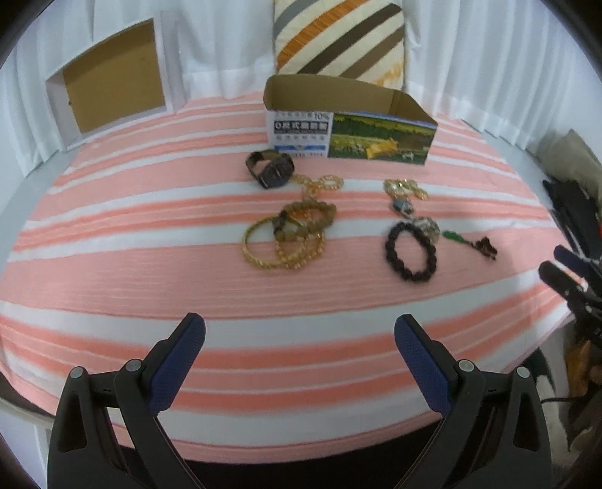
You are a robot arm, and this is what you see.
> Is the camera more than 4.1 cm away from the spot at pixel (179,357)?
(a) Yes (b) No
a
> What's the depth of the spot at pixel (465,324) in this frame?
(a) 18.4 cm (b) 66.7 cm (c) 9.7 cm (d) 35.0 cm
a
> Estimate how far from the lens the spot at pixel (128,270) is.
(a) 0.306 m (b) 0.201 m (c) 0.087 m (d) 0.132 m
b
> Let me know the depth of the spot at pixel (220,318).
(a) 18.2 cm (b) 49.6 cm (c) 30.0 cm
a
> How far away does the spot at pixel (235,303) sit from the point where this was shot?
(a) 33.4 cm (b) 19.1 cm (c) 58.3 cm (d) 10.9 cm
b
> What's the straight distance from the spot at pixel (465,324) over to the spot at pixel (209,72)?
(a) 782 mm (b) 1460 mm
a
